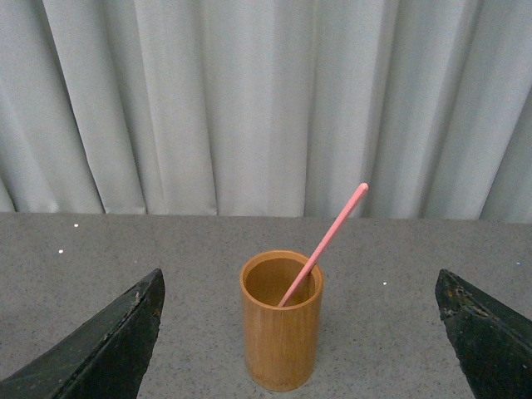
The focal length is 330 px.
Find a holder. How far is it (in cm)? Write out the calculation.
Pixel: (281, 332)
Edges: (243, 320), (318, 320)
Apparent span = 318 - 243 = 75 px
Physical span: about 7.3 cm
Depth = focal length * physical span / apparent span = 330 * 7.3 / 75 = 32.1 cm
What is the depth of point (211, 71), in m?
0.54
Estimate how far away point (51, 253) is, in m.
0.55
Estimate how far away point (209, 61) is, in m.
0.53
